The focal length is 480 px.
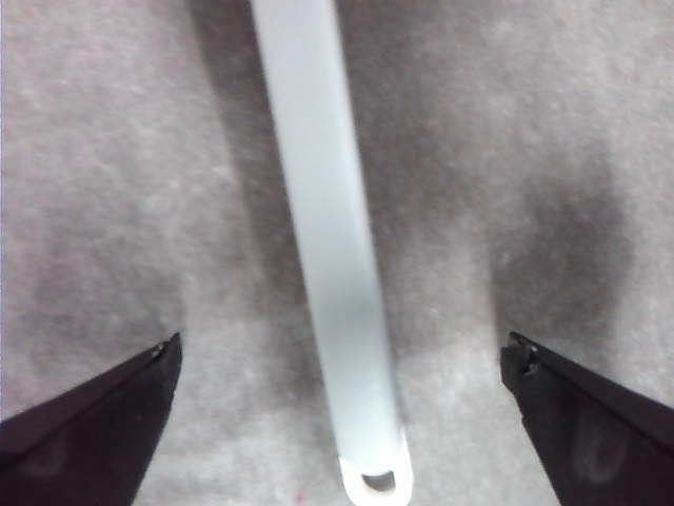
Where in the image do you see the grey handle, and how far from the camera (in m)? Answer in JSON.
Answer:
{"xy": [331, 265], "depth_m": 0.123}

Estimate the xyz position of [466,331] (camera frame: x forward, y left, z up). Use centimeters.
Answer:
(14.0, -3.5, -2.3)

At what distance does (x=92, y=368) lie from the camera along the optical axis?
0.138 meters

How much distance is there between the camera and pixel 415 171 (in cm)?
13.9

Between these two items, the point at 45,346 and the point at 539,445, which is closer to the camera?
the point at 539,445

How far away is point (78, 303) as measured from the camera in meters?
0.138

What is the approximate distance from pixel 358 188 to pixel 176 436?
0.089m

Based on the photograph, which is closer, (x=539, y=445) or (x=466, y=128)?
(x=539, y=445)

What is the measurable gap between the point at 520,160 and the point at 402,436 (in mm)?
87

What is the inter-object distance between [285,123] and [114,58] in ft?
0.194

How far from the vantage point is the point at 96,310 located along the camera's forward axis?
13.8 cm

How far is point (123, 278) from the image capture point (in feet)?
0.452

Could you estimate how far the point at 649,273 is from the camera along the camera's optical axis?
14.1cm

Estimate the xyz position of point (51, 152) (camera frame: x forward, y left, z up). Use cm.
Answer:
(13.7, 8.4, 2.9)

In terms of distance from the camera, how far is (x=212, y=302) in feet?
0.453

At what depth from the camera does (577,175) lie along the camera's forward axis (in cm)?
14.0

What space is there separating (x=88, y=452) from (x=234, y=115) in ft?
0.302
